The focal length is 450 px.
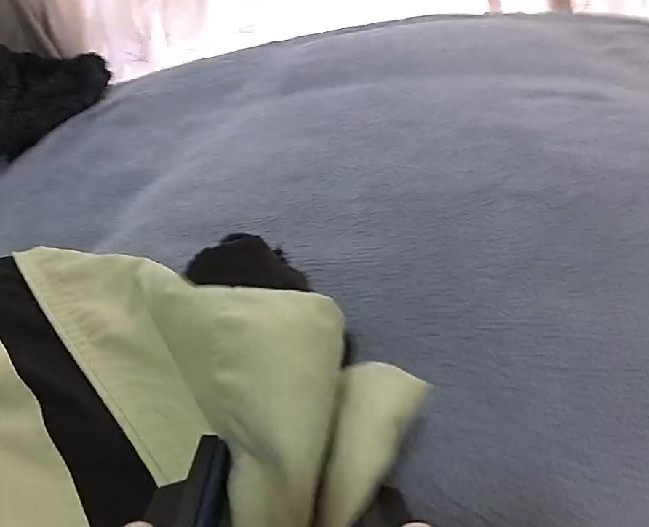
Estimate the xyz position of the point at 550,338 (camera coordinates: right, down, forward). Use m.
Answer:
(0.082, 0.024, 0.144)

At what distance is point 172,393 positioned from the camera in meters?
0.134

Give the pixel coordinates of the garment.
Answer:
(248, 266)

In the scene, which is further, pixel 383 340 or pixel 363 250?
pixel 363 250

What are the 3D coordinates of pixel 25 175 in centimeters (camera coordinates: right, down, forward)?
(-37.0, -12.7, 46.6)

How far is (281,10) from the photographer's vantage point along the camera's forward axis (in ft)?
2.358

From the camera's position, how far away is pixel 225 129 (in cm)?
37.5

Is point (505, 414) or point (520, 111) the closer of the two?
point (505, 414)

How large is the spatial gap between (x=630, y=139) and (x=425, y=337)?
0.216 m

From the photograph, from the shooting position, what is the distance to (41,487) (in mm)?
116

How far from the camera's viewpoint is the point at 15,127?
22.96 inches

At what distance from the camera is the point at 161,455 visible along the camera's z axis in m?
0.120

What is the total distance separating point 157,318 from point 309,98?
0.966 feet

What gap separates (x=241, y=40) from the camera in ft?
2.483

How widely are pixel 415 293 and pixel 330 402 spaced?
7.5 cm

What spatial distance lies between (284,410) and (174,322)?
0.056 metres

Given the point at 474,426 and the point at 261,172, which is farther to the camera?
the point at 261,172

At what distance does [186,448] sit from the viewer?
0.397 feet
